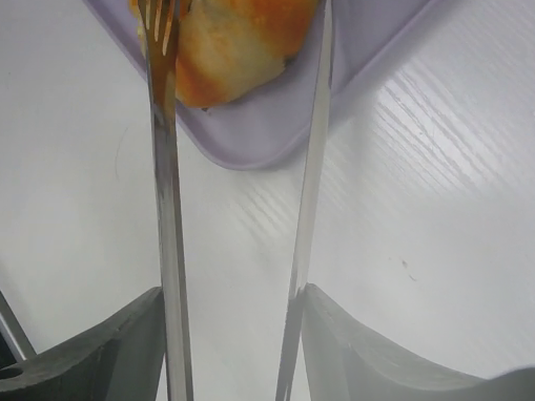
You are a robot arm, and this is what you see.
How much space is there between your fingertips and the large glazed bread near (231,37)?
Close to 103 mm.
